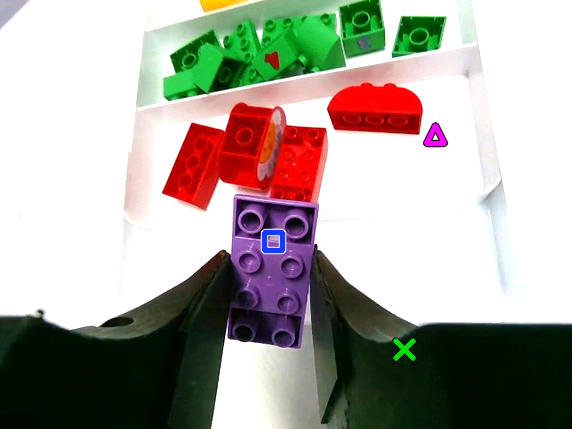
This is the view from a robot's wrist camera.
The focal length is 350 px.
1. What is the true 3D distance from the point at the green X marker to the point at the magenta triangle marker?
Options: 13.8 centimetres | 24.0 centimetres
24.0 centimetres
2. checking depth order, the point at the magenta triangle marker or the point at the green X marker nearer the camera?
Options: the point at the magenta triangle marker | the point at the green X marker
the point at the green X marker
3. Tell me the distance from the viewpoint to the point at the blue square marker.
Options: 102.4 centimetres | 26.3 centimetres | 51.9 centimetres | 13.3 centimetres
13.3 centimetres
